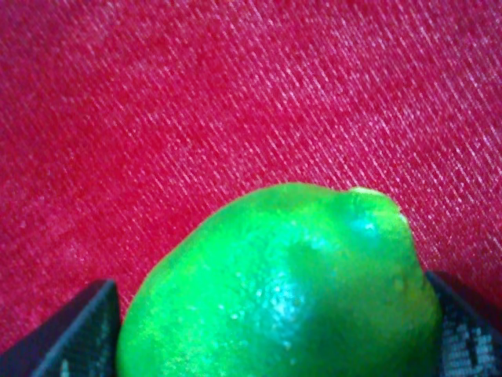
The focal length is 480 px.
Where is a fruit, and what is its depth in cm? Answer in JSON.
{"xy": [282, 283], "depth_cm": 8.0}
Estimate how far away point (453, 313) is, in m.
0.11
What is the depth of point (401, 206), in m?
0.14
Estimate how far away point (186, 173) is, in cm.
14.2
